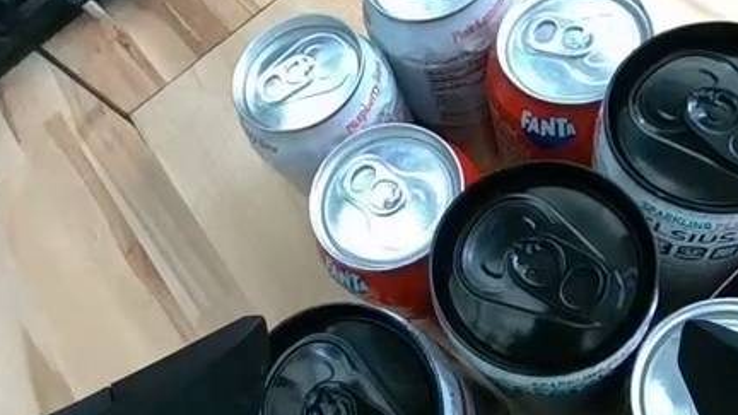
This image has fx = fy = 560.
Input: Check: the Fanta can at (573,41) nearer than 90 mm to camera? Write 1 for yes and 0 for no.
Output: 0
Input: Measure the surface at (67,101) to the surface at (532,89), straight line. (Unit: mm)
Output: Around 460 mm
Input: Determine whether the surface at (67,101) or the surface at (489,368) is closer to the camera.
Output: The surface at (489,368)
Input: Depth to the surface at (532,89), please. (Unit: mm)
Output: Around 189 mm
